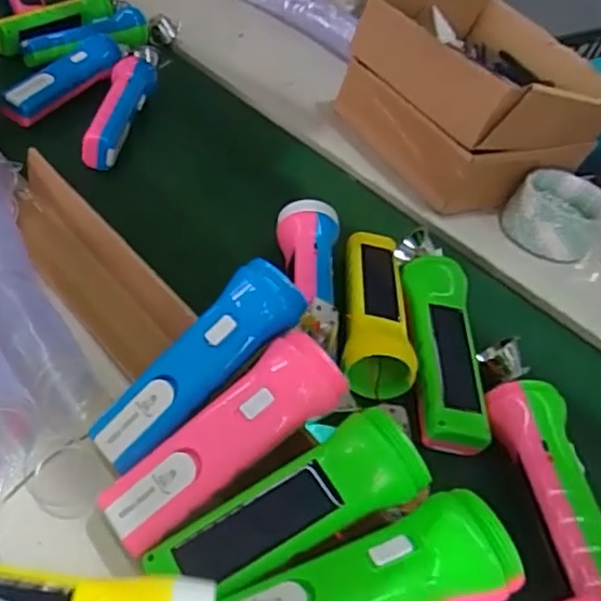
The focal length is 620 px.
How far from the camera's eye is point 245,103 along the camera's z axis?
2.562 feet

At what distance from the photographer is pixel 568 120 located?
2.146 feet

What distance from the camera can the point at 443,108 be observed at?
63.8 cm

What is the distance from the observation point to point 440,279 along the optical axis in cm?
54.2

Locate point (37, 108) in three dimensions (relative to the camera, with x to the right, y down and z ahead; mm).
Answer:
(-281, -205, 600)

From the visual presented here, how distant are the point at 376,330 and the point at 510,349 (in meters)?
0.109

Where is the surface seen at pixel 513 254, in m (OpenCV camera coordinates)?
(0.191, -0.049, 0.666)

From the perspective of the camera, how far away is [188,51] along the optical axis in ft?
2.632

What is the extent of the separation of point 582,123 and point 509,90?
0.123 m

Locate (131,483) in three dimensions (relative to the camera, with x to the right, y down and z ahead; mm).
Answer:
(-103, 105, 356)

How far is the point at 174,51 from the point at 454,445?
60.3cm

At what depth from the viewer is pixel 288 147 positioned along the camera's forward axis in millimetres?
721

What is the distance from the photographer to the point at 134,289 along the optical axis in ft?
1.512

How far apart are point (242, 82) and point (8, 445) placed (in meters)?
0.574

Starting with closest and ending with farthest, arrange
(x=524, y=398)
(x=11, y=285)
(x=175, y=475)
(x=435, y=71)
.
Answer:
(x=175, y=475) < (x=11, y=285) < (x=524, y=398) < (x=435, y=71)

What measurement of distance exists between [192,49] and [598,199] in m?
0.501

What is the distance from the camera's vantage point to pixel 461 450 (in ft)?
1.588

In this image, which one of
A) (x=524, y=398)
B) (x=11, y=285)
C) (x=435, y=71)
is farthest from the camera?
(x=435, y=71)

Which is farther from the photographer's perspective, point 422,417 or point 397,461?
point 422,417

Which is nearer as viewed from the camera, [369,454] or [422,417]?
[369,454]

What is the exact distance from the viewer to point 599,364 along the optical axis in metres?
0.614

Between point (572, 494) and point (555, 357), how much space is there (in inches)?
7.46

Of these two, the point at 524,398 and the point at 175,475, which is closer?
the point at 175,475
